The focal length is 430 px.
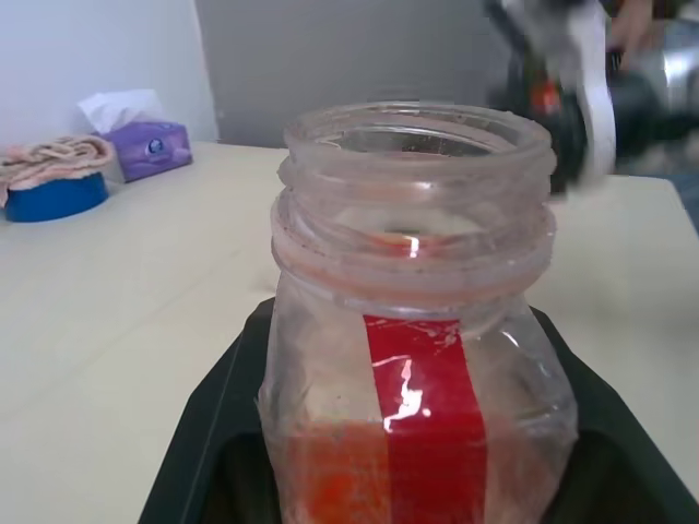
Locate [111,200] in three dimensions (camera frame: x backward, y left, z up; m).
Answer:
(-0.561, 0.314, 0.085)

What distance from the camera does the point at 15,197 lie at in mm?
487

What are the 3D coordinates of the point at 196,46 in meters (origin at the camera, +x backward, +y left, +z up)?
(-0.805, 0.292, 0.414)

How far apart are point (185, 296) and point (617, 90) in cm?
31.8

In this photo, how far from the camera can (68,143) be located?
0.508 meters

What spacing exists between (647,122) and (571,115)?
39 millimetres

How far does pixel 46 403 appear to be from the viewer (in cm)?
25.3

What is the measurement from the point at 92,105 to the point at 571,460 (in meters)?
0.720

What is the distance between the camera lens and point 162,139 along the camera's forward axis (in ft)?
2.105

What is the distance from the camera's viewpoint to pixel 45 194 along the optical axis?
0.495 m

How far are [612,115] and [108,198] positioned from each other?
57.9cm

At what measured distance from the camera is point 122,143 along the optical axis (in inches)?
23.79

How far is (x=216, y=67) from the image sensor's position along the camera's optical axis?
2.693ft

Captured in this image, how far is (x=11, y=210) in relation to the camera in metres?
0.499

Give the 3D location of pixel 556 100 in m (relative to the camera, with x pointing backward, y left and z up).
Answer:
(-0.207, -0.100, 0.080)

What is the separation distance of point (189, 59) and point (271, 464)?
89.5 centimetres

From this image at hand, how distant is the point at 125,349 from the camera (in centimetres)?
29.3

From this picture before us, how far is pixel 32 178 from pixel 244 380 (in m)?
0.551
